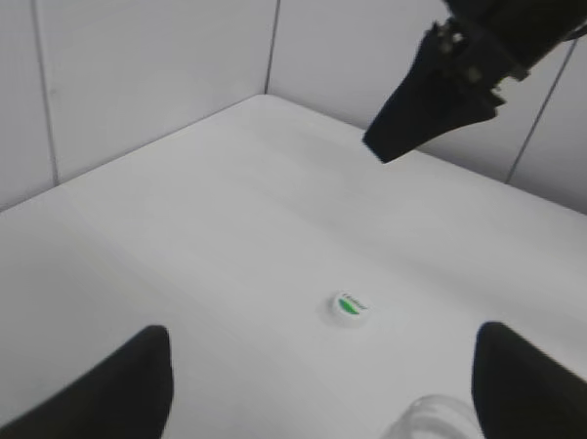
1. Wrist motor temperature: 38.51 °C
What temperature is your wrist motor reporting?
38.51 °C
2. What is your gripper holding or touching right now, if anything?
Nothing that I can see
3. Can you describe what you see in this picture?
I see a white surface with light walls behind it, a small round white object with a green mark, a whitish rounded object at the bottom edge, and dark gripper parts around the edges.
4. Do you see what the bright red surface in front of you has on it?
The surface in front of me is white, not red.
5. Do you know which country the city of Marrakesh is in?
Morocco
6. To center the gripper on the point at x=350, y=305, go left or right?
From what I can see, right.
